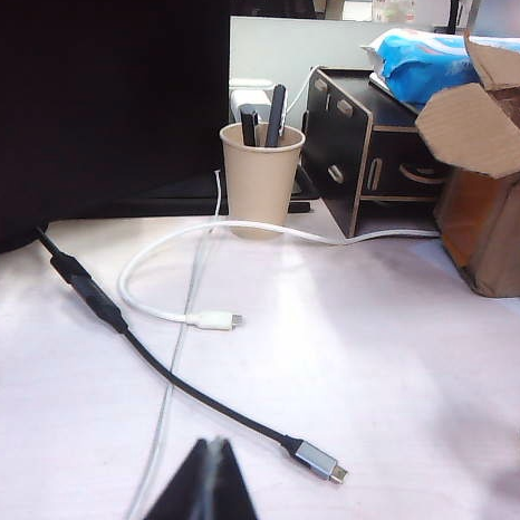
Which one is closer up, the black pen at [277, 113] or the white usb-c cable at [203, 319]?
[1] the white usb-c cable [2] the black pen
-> 1
